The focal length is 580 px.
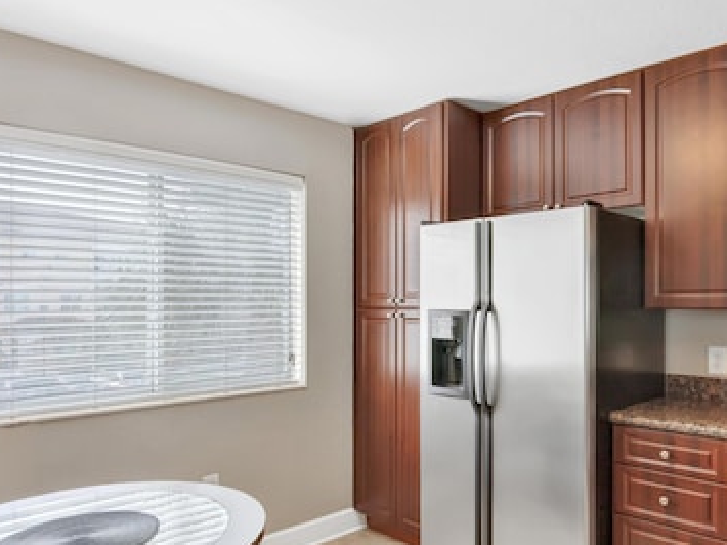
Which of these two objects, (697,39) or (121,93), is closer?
(697,39)

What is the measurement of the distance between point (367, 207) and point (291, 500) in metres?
1.75

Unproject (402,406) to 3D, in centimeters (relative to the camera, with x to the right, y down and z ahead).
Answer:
(24, 76, 327)

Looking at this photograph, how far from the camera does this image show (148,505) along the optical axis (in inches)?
71.8

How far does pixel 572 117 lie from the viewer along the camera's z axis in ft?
9.29

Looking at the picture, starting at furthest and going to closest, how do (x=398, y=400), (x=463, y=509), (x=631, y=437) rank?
(x=398, y=400)
(x=463, y=509)
(x=631, y=437)

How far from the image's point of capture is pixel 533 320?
94.1 inches

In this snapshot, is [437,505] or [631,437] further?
[437,505]

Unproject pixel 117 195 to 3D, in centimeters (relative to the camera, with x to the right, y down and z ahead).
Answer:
(-109, -34, 284)

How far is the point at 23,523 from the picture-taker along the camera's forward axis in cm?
173

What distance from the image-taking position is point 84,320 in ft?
8.93

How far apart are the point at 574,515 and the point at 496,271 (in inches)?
41.9

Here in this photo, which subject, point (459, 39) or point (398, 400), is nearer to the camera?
point (459, 39)

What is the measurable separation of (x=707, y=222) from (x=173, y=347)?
252 centimetres

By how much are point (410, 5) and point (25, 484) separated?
240 centimetres

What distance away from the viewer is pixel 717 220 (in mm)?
2282

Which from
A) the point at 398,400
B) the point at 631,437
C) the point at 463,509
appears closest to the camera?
the point at 631,437

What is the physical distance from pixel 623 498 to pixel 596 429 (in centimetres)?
33

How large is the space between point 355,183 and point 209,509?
7.62 ft

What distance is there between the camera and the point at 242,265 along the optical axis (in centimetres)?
324

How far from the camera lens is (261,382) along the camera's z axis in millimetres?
3269

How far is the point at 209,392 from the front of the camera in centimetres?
307

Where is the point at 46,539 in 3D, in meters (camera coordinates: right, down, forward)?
(-0.81, 0.69, 1.59)
